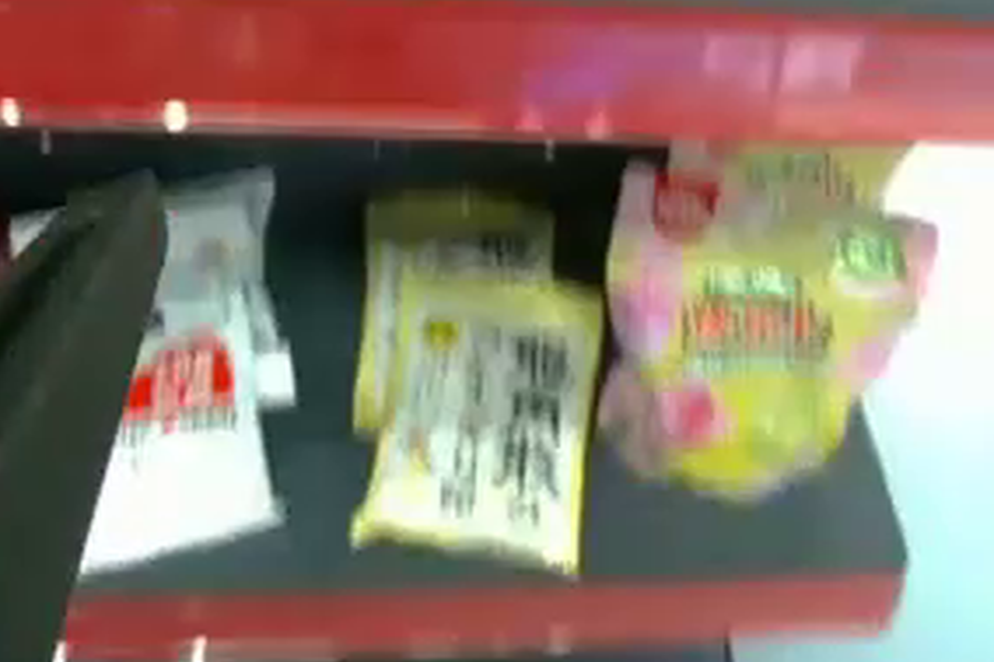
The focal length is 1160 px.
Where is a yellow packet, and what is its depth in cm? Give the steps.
Pixel: (481, 450)
Endpoints: (395, 405), (585, 431)
Span in pixels = √((585 - 395)² + (431 - 405)²) = 192 px
Actual span ≈ 12.0 cm
Distance from the camera = focal length × actual span / span in pixels = 1160 × 12.0 / 192 = 72.5 cm
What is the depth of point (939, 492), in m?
1.469
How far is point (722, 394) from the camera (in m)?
0.674
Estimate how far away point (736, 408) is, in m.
0.680
